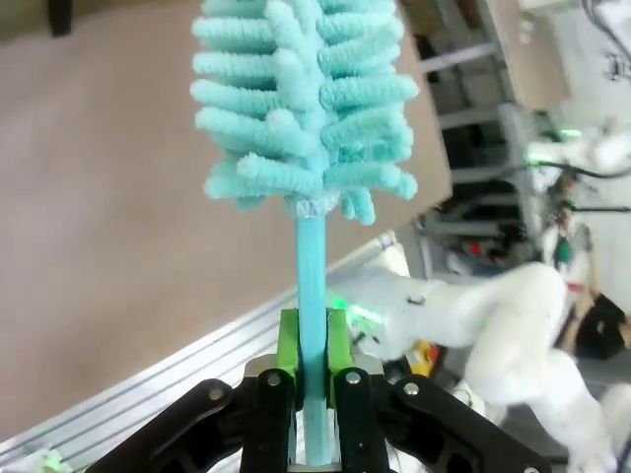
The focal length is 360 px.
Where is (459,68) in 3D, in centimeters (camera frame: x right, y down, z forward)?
(108.8, -131.0, 233.6)

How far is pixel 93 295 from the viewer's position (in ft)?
1.09

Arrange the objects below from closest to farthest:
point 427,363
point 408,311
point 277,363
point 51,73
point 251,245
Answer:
1. point 277,363
2. point 51,73
3. point 251,245
4. point 408,311
5. point 427,363

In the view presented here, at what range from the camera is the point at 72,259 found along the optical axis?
12.55 inches

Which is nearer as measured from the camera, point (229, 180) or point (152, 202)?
point (229, 180)

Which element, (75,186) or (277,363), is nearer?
(277,363)

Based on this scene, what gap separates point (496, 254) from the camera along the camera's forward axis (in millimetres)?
2553

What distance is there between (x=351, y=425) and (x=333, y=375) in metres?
0.03

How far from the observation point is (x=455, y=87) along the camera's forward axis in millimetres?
2262

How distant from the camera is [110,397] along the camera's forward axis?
18.40 inches

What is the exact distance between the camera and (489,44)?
1268mm

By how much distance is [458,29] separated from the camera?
7.680ft

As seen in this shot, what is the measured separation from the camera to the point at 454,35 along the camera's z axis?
2.27 metres

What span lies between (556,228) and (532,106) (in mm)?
620

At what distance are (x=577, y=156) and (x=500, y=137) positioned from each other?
3.050 feet

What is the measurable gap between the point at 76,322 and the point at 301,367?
0.32 m

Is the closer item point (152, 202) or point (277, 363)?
point (277, 363)

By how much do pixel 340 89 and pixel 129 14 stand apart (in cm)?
40.1

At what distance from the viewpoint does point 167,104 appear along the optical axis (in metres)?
0.37

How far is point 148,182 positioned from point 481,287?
1.739 feet

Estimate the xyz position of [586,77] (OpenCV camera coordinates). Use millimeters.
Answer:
(1957, -1192, 1856)

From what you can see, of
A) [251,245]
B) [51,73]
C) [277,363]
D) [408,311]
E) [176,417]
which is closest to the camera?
[176,417]

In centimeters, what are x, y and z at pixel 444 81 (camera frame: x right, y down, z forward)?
(87.1, -109.0, 215.7)
